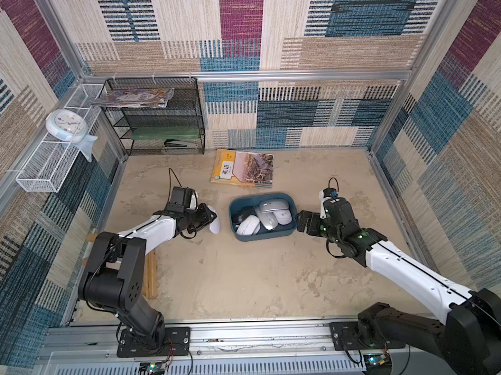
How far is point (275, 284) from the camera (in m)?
0.85
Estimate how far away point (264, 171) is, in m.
1.13
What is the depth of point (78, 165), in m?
0.94
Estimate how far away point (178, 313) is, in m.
0.80
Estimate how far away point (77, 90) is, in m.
0.89
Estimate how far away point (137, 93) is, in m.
0.94
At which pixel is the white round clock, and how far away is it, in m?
(63, 125), 0.761 m
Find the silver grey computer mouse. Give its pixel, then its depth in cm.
(269, 206), 99.2 cm
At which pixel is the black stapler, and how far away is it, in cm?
(169, 143), 111.2 cm
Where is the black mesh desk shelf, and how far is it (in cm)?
(165, 117), 112.9 cm
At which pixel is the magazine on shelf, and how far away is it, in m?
(158, 97), 0.887 m
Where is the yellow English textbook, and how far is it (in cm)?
(249, 168), 114.5 cm
